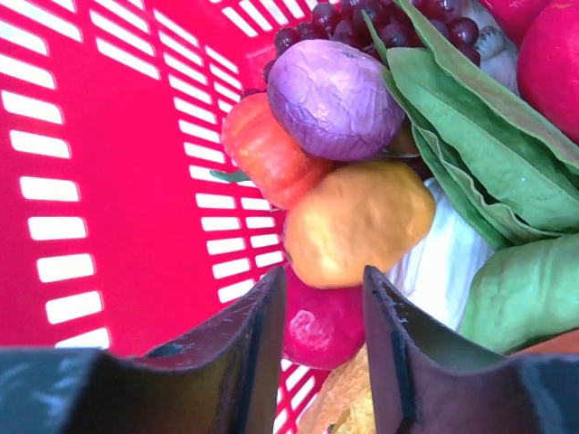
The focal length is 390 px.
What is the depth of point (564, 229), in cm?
18.0
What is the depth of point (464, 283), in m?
0.225
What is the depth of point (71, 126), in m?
0.168
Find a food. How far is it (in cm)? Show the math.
Location: (360, 219)
Endpoints: (320, 183), (393, 265)
Span in the image = √((393 - 320)² + (265 - 183)²) = 110 px
True span ≈ 5.7 cm
Depth = focal length · true span / span in the image = 390 · 5.7 / 110 = 20.2 cm
